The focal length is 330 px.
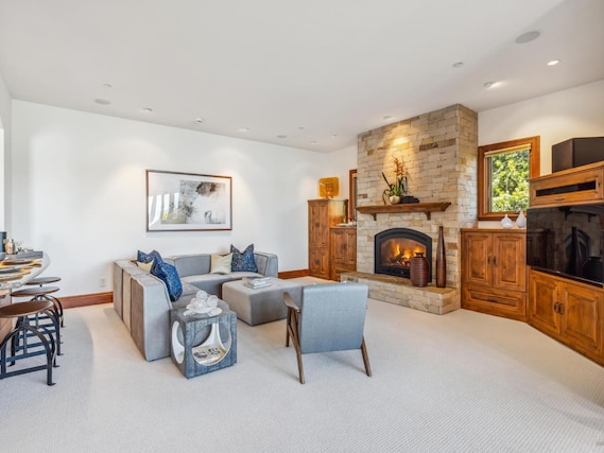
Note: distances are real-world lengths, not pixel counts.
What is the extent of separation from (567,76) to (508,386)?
11.7 ft

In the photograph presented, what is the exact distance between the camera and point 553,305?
12.0 ft

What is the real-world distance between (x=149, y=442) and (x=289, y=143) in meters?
5.98

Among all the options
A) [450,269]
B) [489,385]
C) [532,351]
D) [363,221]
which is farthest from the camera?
[363,221]

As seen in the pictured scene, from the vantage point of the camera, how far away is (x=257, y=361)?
3.03m

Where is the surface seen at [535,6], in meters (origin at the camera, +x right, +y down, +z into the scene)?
(1.84, -1.73, 2.61)

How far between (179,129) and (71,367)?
163 inches

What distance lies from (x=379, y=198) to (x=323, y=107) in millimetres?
1954

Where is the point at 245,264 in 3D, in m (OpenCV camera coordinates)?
(-1.01, 0.68, 5.75)

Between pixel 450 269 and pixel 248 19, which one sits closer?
pixel 248 19

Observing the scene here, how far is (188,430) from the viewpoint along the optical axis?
2.02 meters

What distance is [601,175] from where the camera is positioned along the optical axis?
9.41 feet

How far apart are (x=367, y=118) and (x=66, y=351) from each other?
5.02m

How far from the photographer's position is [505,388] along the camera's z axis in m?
2.58

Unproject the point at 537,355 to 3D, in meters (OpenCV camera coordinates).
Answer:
(2.28, 1.26, 3.22)

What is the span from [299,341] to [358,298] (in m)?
0.60

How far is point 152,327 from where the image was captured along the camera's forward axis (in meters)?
3.02

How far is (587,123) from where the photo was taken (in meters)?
4.04

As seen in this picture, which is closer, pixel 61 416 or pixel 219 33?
pixel 61 416

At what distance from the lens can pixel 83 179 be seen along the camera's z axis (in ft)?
15.9

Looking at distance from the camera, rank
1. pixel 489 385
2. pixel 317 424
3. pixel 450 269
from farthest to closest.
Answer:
pixel 450 269
pixel 489 385
pixel 317 424

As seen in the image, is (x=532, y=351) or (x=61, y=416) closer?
(x=61, y=416)

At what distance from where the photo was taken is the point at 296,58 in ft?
11.0
